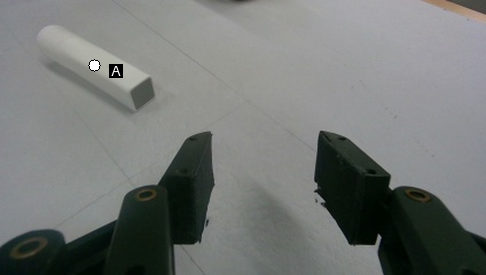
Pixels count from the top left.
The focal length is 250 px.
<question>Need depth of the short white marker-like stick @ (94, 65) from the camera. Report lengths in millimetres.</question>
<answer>roughly 157 mm</answer>
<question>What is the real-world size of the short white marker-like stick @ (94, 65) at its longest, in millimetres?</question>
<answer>roughly 91 mm</answer>
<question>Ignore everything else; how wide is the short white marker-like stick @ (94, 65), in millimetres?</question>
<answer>roughly 23 mm</answer>
